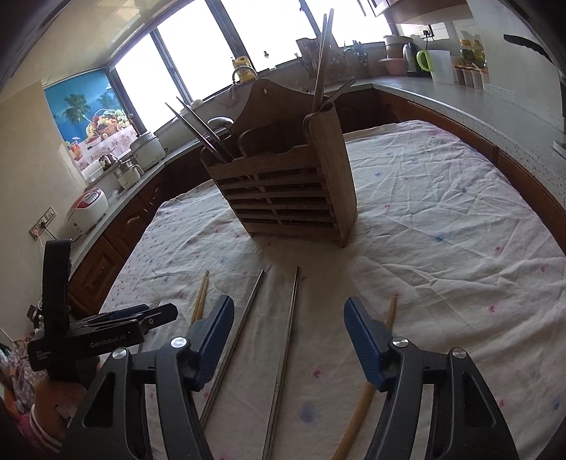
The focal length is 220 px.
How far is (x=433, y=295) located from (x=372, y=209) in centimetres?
13.4

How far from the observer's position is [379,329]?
0.083 metres

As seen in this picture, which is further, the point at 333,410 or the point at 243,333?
the point at 243,333

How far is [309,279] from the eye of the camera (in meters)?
0.215

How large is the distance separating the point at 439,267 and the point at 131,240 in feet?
4.302

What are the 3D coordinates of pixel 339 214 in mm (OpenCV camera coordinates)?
(51, -28, 209)

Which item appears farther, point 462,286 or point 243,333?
point 243,333

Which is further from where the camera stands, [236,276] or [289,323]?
[236,276]

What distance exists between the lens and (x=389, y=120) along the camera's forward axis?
83.4 centimetres

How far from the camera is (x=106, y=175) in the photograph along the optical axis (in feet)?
4.137

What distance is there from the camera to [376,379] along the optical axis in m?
0.066

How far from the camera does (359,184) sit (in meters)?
0.299

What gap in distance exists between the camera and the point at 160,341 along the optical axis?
21.9 centimetres

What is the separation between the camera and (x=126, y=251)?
950mm

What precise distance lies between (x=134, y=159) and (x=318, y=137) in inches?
76.49

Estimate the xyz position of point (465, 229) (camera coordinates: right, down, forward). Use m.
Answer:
(0.188, -0.015, 0.174)

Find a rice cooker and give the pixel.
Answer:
(88, 209)

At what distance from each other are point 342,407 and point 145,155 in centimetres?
197.7

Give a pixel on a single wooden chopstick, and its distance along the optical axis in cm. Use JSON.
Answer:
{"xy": [368, 389], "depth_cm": 12.1}
